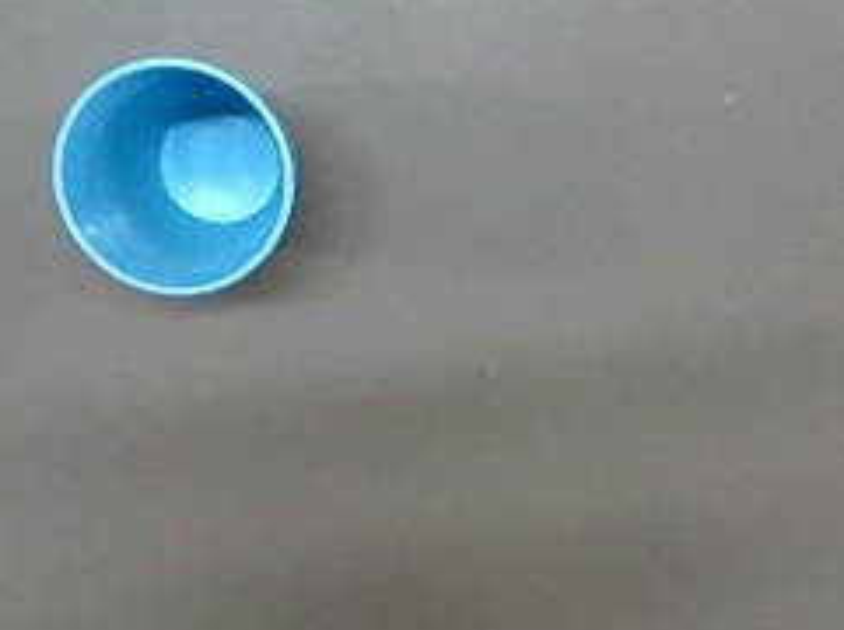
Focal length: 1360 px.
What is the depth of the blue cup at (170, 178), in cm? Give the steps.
Physical span ≈ 9.1 cm
Edge pixels: (54, 178), (295, 178)
Apparent span = 295 − 54 = 241 px
Depth = focal length × physical span ÷ apparent span = 1360 × 9.1 ÷ 241 = 51.4 cm
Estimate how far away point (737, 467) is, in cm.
59.3
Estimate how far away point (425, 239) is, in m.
0.56
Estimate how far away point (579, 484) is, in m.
0.59
